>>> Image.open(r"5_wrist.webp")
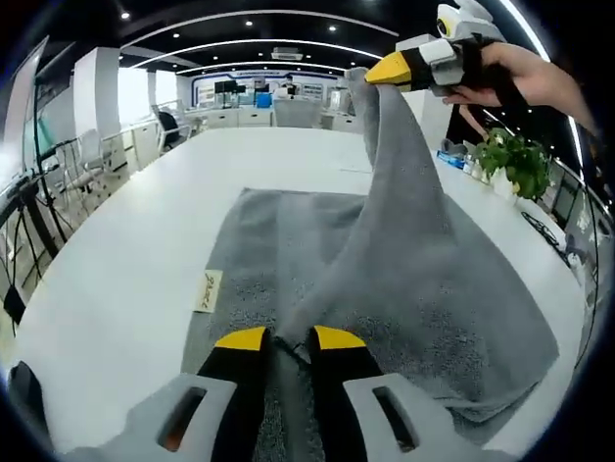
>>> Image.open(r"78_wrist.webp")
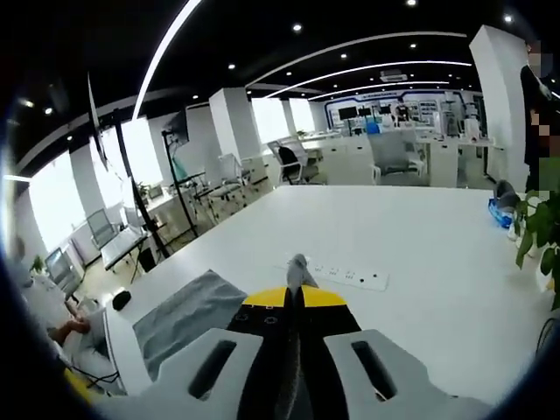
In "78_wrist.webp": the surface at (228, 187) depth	310.3 centimetres
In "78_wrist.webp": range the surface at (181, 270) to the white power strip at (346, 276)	53.0 centimetres
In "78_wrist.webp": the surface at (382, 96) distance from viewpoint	507.3 centimetres
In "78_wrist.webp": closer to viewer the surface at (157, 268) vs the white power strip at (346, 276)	the white power strip at (346, 276)
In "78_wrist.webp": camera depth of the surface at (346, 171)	256.7 centimetres
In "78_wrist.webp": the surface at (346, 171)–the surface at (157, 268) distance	251.4 centimetres
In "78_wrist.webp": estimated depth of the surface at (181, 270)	53.5 centimetres
